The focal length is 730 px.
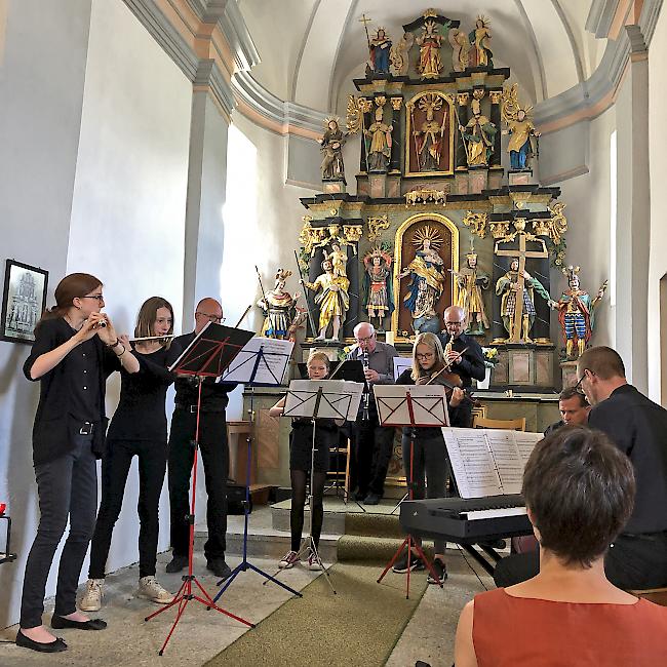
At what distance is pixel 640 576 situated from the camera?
2.73 metres

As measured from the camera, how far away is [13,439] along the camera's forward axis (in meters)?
4.06

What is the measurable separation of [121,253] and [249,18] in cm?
588

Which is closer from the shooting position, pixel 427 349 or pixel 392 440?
pixel 427 349

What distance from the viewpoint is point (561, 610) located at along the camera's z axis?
1232mm

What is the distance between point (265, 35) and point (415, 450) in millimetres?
7764

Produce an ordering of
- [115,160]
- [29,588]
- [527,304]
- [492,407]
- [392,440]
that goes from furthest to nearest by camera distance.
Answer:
[527,304] → [492,407] → [392,440] → [115,160] → [29,588]

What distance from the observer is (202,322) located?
16.8 ft

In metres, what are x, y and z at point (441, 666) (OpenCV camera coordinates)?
(0.52, 1.60, 3.51)

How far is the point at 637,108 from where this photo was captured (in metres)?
7.01

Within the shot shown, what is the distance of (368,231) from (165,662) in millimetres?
8515

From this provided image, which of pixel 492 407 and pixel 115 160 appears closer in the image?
pixel 115 160

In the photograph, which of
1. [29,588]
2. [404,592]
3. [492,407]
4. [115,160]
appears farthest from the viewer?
[492,407]

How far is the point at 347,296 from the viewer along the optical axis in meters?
10.8

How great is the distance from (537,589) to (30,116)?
4032mm

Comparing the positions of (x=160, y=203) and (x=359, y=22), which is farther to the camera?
(x=359, y=22)

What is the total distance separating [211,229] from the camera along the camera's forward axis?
7434 mm

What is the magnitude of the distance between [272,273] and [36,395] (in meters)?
6.75

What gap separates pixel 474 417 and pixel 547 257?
3.37 metres

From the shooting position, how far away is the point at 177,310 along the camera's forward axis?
6.75m

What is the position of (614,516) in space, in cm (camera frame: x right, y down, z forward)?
(50, 33, 130)

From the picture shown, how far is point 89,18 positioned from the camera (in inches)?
193

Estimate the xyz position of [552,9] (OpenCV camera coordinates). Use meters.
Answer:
(3.27, -4.84, 10.91)
